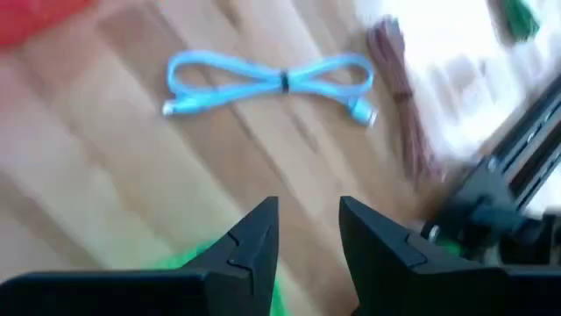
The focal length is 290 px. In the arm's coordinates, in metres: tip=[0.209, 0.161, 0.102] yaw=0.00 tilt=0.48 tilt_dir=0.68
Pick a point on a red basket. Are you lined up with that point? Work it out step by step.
Red basket: pixel (28, 16)
Going straight down, the gripper lands at: (239, 174)
Gap right in the picture ≈ -0.125 m
Gap up in the picture ≈ 0.097 m
Picture right, in the arm's axes = (cos(yaw), sin(yaw)) = (cos(0.00), sin(0.00)) = (1.000, 0.000)
Picture up, in the arm's axes = (-sin(yaw), cos(yaw)) = (0.000, 1.000)
Move = gap right * picture right + gap up * picture up = -0.125 * (1.000, 0.000) + 0.097 * (0.000, 1.000) = (-0.125, 0.097) m
Goal = tip + move = (0.209, 0.161) + (-0.125, 0.097) = (0.084, 0.258) m
Distance to move = sqrt((-0.125)^2 + 0.097^2) = 0.158 m
Lined up (within 0.02 m)? 0.158 >= 0.02, so no
